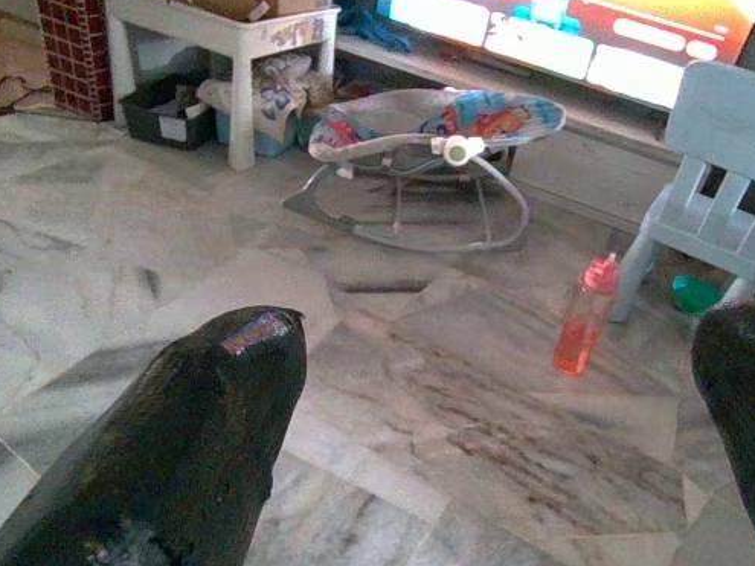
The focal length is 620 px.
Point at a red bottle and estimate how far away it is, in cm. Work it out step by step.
Pixel: (583, 316)
Opposite edges: (568, 306), (604, 318)
Size in pixels = sqrt((604 - 568)**2 + (318 - 306)**2) = 38 px
True size ~ 7.5 cm
Distance from the camera = focal length * true size / size in pixels = 620 * 7.5 / 38 = 122.4 cm
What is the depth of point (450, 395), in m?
1.189
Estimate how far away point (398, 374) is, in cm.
120.8
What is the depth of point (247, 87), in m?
1.663
